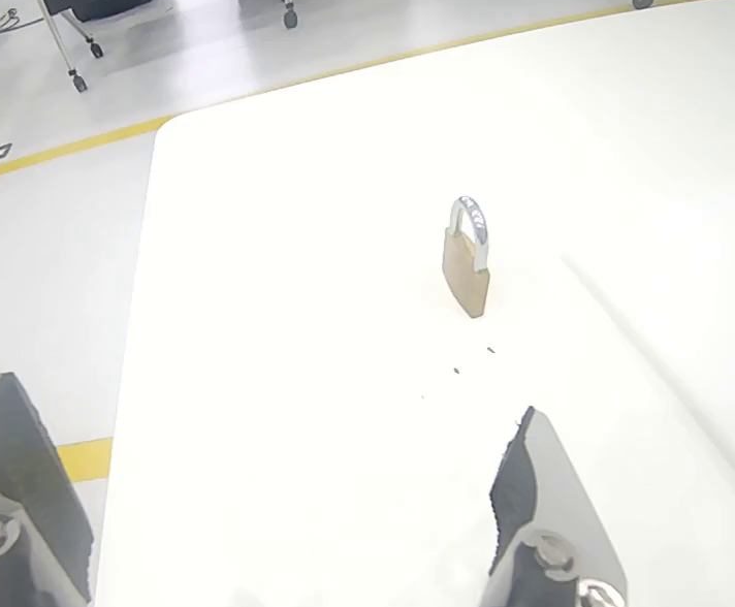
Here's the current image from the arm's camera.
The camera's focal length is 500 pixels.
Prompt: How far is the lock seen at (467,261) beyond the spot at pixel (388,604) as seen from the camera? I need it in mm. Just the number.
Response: 82

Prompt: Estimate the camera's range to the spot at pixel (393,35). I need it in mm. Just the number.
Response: 2243

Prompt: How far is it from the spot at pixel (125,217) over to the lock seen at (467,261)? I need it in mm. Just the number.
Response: 1587

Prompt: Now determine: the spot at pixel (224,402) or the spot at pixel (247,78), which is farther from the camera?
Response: spot at pixel (247,78)

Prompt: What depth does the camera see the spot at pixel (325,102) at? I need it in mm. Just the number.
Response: 473

